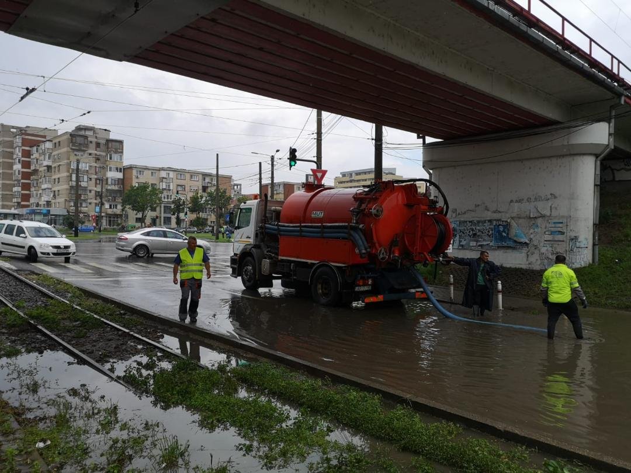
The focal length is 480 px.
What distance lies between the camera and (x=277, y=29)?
29.8ft

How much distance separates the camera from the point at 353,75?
1161 cm

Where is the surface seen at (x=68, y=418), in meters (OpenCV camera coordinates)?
(-2.36, 1.73, 4.54)

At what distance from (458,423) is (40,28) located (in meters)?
9.24

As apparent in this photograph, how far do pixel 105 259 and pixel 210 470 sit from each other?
20.3m

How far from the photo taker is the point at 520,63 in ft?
40.6

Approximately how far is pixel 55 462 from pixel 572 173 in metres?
15.7

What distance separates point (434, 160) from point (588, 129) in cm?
552

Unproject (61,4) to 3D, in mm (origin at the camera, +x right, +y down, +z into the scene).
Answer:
(-4183, -3827, 7852)

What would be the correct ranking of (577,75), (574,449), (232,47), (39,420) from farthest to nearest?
(577,75), (232,47), (39,420), (574,449)

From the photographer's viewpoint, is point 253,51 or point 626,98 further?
point 626,98

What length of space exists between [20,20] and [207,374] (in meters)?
7.05

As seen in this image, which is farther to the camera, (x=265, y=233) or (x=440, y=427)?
(x=265, y=233)

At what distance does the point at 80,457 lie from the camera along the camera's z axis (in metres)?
3.75

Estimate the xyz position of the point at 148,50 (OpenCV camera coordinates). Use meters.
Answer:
(-3.47, -3.86, 9.89)

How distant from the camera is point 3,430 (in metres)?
4.14

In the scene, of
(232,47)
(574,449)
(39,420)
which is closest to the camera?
(574,449)

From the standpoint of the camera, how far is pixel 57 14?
810cm

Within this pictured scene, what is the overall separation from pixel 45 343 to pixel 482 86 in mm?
11424

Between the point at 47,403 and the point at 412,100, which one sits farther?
the point at 412,100

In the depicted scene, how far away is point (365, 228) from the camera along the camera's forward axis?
1069 cm

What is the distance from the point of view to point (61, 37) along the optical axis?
891 centimetres

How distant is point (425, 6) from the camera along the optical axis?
372 inches
